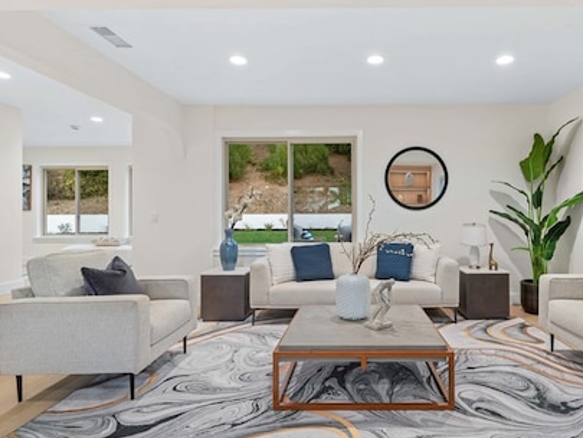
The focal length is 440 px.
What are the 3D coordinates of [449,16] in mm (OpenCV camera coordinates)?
(1072, -1367, 2859)

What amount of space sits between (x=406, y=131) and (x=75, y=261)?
380 cm

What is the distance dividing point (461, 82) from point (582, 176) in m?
1.60

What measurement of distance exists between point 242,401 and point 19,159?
522 centimetres

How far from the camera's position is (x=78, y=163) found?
928 cm

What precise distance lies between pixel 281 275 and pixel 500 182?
9.43ft

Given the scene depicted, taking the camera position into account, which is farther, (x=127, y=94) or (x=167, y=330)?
(x=127, y=94)

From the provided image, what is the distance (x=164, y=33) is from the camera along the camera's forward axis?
3.43 meters

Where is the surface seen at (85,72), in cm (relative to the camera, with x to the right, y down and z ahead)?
(-158, -115, 375)

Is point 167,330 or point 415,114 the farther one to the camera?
point 415,114

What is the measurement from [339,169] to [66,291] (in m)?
3.50

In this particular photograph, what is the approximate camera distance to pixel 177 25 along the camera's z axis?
3247 mm

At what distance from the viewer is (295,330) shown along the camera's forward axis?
2.82 meters

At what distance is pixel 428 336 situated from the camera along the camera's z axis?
2.57 m

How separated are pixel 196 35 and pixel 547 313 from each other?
3.43m

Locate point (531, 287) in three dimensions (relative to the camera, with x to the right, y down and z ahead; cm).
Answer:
(266, 76, 461)

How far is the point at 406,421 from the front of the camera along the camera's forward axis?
90.7 inches

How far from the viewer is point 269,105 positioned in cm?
561

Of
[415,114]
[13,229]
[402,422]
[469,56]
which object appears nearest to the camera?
[402,422]

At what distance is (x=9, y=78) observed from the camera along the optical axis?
4.97 meters

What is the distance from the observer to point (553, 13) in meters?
2.71

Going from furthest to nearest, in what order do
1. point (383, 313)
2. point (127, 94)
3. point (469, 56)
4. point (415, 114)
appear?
point (415, 114) > point (127, 94) > point (469, 56) > point (383, 313)

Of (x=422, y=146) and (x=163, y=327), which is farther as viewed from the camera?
(x=422, y=146)
